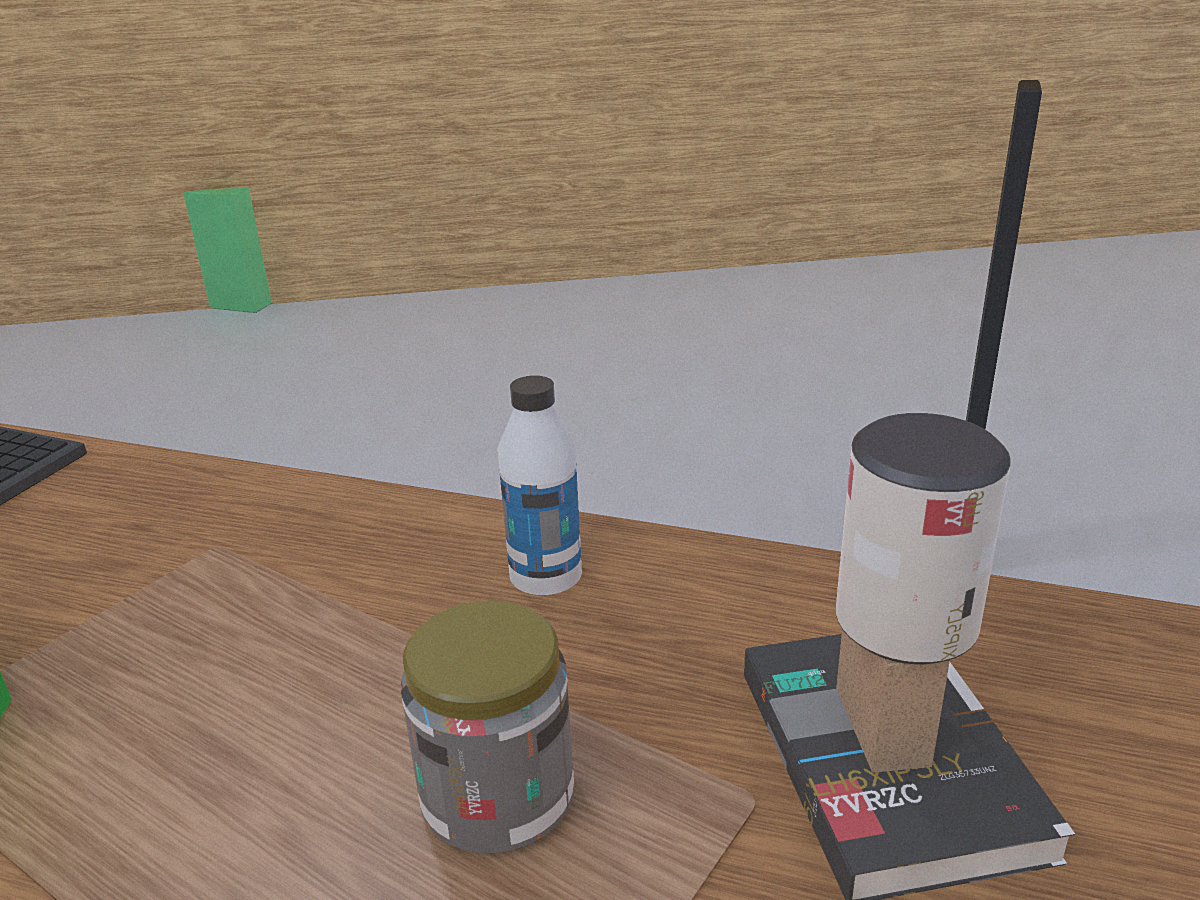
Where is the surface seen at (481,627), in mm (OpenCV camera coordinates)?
(-62, 94, 538)

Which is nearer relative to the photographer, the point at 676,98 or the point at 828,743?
the point at 828,743

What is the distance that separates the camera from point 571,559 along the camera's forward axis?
742 millimetres

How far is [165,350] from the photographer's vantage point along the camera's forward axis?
9.704ft

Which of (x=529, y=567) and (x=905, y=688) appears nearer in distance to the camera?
(x=905, y=688)

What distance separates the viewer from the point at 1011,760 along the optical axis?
0.56m

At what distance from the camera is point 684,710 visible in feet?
2.09

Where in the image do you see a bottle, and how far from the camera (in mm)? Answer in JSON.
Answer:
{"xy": [539, 492], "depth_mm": 703}

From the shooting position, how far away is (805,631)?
69.9 centimetres

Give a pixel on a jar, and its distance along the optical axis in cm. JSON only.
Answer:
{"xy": [488, 725], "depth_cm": 49.8}

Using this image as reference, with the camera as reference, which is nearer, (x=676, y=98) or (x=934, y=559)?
(x=934, y=559)

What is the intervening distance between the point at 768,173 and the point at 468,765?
3.03 meters

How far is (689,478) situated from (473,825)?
1.72 metres

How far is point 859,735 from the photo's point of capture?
1.884 feet

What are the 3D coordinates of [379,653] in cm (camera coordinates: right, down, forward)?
(-14.9, 13.8, 69.0)

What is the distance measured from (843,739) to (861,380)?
2.14m

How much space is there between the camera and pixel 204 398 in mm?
2663

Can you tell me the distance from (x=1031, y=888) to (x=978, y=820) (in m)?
0.04

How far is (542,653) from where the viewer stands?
51.8 cm
